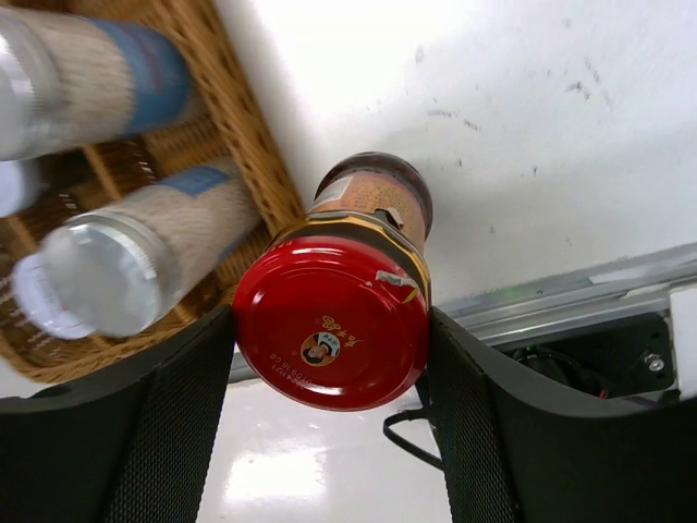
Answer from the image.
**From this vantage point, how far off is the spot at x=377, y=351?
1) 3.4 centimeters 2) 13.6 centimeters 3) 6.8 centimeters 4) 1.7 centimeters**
2)

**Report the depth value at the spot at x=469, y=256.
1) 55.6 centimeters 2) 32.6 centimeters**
2)

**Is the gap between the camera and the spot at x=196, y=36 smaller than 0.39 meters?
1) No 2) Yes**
2)

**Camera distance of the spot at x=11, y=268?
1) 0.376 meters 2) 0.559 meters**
1)

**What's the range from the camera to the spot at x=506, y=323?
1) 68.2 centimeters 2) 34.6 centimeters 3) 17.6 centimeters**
2)

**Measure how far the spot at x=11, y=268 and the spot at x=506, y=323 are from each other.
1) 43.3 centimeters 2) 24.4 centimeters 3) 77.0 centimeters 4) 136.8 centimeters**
1)

